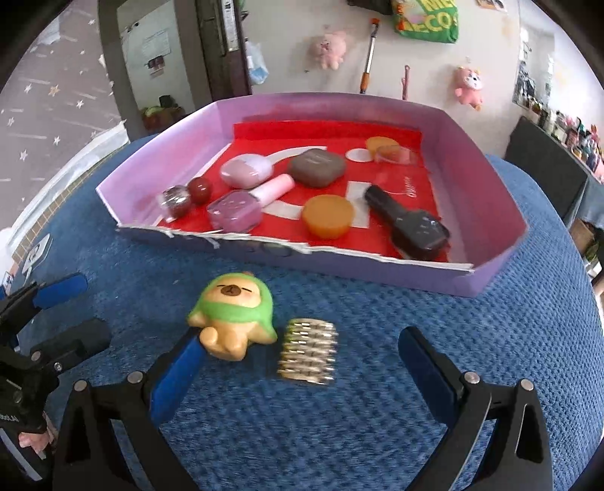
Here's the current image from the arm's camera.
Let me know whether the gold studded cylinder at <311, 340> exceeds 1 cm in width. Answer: yes
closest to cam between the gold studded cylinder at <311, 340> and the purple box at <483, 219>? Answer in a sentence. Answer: That would be the gold studded cylinder.
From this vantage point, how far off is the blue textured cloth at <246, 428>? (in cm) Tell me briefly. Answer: Depth: 9.4 cm.
